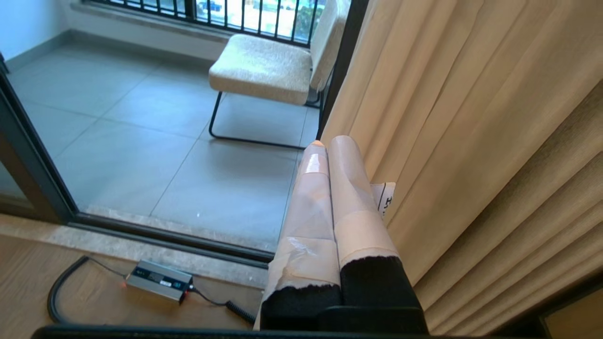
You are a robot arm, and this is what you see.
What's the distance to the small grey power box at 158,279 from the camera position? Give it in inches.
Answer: Close to 43.8 inches.
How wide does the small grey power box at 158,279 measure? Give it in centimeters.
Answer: I'd put it at 10.1 centimeters.
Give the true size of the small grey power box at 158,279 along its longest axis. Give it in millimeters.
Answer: Roughly 216 millimeters at its longest.
